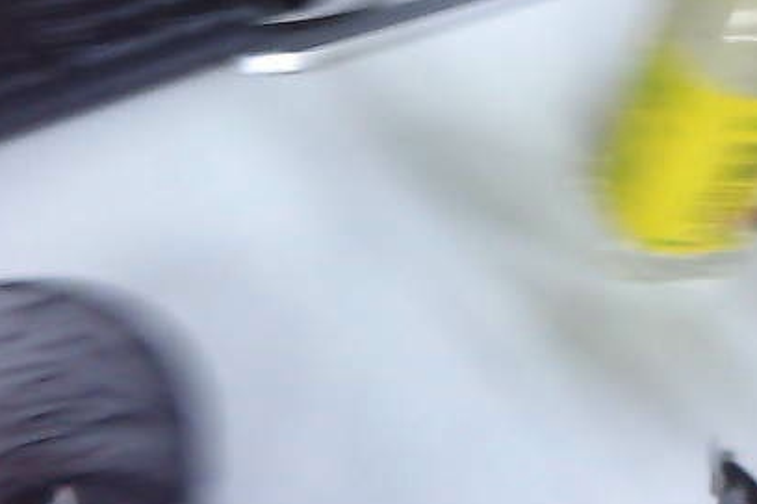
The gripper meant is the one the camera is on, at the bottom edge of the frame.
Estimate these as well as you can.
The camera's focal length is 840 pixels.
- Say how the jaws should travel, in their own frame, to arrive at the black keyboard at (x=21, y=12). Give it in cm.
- 17.5 cm left, 3.2 cm down, 26.1 cm forward
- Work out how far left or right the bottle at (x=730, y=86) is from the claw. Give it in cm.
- 8.6 cm right
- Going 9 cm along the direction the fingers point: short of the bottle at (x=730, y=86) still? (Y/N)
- Y
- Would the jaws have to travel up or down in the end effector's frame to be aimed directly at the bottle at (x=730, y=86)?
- down
